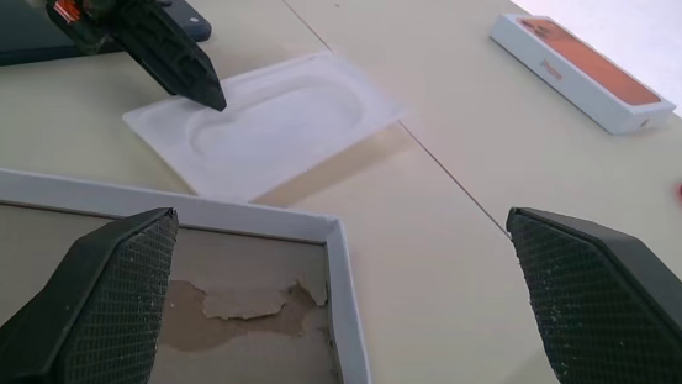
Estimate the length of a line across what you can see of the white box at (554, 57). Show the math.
Physical size ≈ 20.6 cm
Opposite edges: (498, 19), (653, 126)
Apparent size = √((653 − 498)² + (126 − 19)²) = 188 px
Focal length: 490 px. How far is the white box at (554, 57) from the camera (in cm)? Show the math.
Distance from the camera = focal length × physical size / apparent size = 490 × 20.6 / 188 = 53.7 cm
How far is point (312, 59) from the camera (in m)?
0.41
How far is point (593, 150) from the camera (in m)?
0.45
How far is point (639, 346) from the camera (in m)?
0.06
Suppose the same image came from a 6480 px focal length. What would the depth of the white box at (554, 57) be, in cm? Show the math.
Distance from the camera = focal length × physical size / apparent size = 6480 × 20.6 / 188 = 710.0 cm
